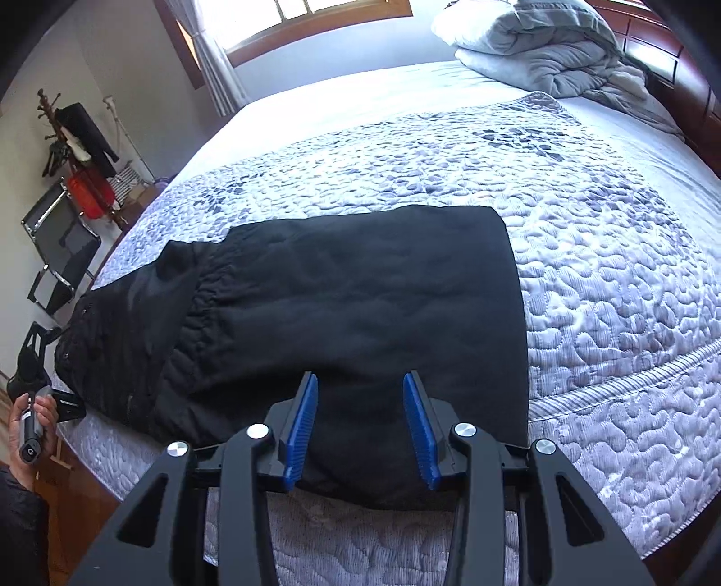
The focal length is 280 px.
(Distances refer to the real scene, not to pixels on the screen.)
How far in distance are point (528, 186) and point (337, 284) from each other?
277 mm

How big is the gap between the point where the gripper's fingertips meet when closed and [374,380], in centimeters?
2.3

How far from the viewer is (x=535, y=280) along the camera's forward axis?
0.206m

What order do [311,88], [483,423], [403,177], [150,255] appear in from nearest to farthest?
1. [483,423]
2. [403,177]
3. [150,255]
4. [311,88]

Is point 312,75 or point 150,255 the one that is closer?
point 150,255

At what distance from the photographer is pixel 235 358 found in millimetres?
178

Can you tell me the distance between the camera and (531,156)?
0.325m

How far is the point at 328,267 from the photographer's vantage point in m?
0.199

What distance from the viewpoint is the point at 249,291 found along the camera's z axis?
205mm

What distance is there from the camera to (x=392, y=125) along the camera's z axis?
0.521 m

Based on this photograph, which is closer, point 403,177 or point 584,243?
point 584,243

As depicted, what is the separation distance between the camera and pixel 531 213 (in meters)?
0.247

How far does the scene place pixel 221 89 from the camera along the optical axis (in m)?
1.363

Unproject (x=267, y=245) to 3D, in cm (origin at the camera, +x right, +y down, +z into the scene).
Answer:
(-7.9, -5.2, 22.5)

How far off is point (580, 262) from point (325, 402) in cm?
25.1

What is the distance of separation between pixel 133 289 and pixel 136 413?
0.577 ft

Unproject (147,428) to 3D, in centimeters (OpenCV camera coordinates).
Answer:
(-21.7, 12.4, 20.0)

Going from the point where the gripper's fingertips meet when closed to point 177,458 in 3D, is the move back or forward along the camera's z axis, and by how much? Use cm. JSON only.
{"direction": "back", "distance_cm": 7.2}

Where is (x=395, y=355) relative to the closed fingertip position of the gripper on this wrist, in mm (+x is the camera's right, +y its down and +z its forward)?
(19, -9, 27)

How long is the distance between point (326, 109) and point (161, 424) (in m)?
0.959

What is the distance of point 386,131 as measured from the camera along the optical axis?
501 mm

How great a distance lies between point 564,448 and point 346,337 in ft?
0.585

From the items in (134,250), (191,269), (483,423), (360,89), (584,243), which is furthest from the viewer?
(360,89)

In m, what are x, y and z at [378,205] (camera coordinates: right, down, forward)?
(0.023, -0.124, 0.325)

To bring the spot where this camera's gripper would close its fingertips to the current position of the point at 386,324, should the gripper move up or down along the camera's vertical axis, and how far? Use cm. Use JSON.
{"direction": "up", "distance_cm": 2.6}

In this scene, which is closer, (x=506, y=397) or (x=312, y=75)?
(x=506, y=397)

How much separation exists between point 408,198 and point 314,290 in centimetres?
19.9
